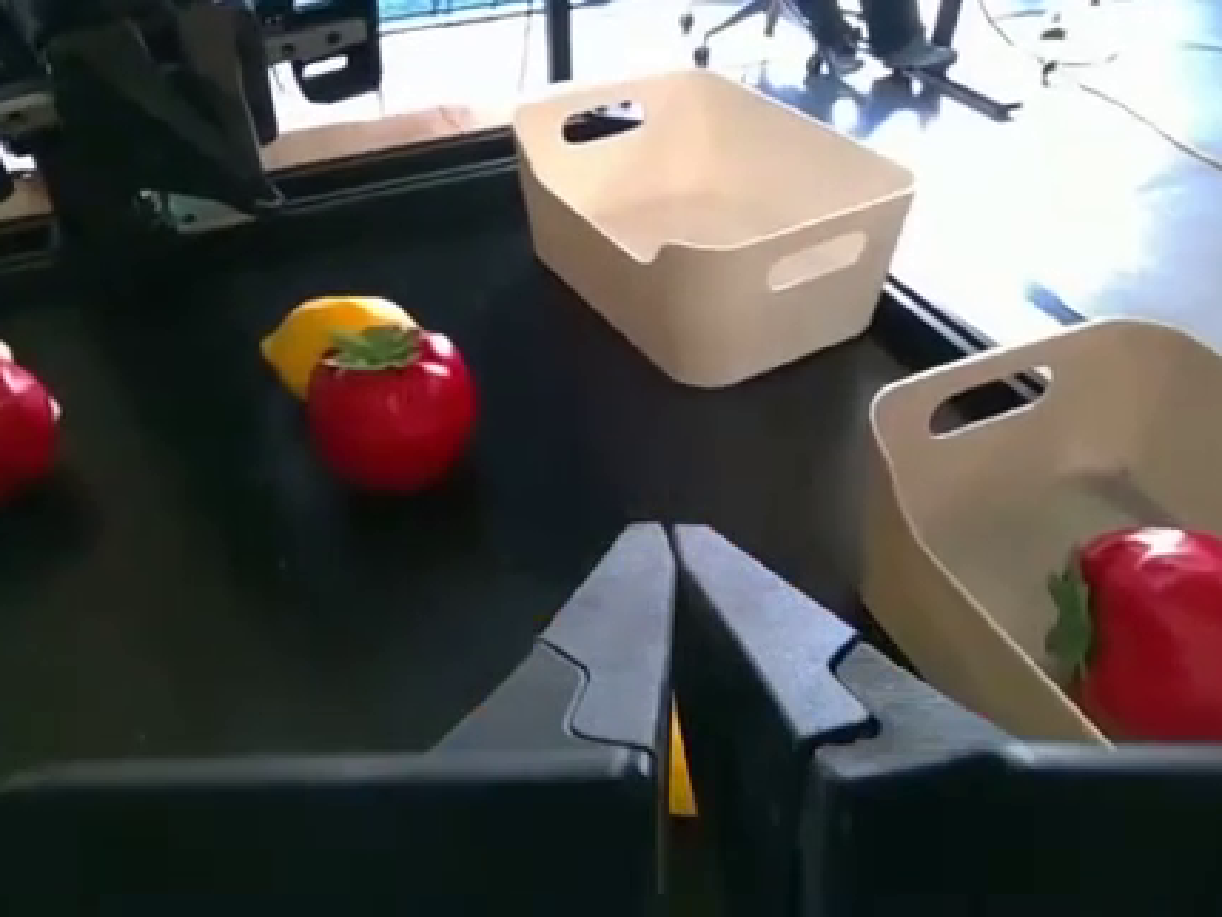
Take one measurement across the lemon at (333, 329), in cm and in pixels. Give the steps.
Real size ≈ 5.7 cm
Edge pixels: (274, 368), (381, 299)
Size in the image = √((381 − 274)² + (368 − 299)²) = 127 px
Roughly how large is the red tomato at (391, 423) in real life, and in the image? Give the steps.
Real size ≈ 6.5 cm
Edge pixels: (391, 326), (391, 491)
Size in the image = 491 − 326 = 165 px
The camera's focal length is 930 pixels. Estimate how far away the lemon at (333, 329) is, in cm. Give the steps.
Distance from the camera = focal length × real size / size in the image = 930 × 5.7 / 127 = 41.7 cm
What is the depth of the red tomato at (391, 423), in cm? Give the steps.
Distance from the camera = focal length × real size / size in the image = 930 × 6.5 / 165 = 36.6 cm
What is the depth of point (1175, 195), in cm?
243.4
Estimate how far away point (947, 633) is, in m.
0.289
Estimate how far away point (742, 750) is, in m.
0.074
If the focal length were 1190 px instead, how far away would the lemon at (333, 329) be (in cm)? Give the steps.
Distance from the camera = focal length × real size / size in the image = 1190 × 5.7 / 127 = 53.4 cm
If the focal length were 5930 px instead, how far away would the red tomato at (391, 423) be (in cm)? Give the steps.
Distance from the camera = focal length × real size / size in the image = 5930 × 6.5 / 165 = 233.6 cm
